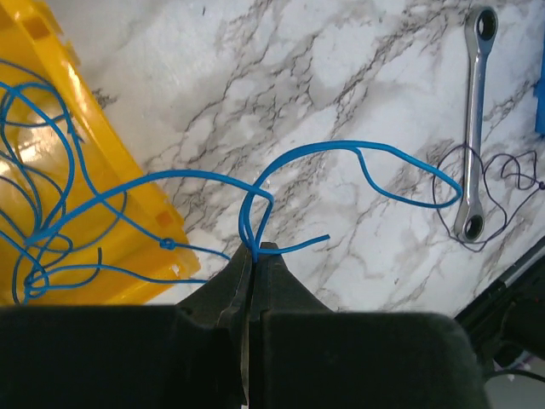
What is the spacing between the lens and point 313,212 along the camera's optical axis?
285mm

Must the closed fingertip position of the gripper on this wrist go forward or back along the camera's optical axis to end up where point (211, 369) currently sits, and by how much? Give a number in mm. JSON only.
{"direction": "back", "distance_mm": 97}

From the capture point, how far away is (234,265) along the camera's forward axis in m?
0.112

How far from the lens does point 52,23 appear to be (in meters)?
0.131

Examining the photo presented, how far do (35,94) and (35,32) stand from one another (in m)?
0.078

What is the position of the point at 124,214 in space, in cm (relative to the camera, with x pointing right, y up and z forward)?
(-9.9, -0.4, 21.9)

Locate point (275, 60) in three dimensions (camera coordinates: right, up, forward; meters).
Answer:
(0.000, 0.107, 0.242)

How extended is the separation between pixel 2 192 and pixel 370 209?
273mm

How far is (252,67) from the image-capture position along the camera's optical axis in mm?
236

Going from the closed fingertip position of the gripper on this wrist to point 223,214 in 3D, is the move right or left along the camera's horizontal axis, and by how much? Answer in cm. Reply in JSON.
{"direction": "left", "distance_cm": 3.2}

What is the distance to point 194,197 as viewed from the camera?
0.788 ft

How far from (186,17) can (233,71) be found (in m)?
0.044

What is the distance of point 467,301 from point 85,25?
0.463m

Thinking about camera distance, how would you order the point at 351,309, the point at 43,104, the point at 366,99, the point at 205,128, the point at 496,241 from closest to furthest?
the point at 43,104
the point at 205,128
the point at 366,99
the point at 351,309
the point at 496,241

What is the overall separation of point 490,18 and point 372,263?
25.4 cm

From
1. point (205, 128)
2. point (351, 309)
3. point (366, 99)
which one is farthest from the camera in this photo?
point (351, 309)

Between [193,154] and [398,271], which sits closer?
[193,154]

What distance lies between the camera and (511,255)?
1.391 ft

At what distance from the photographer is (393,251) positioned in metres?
0.335

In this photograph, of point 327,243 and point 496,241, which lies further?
point 496,241

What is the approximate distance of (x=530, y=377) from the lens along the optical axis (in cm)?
50.7

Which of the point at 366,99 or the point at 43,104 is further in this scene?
the point at 366,99

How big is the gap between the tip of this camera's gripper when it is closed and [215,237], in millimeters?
111

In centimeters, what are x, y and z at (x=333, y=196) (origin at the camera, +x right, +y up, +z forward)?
(5.1, 1.1, 28.9)

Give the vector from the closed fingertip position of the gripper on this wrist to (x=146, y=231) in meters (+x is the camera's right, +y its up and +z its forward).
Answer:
(-0.078, 0.004, 0.071)

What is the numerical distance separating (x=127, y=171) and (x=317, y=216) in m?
0.175

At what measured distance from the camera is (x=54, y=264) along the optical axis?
208 mm
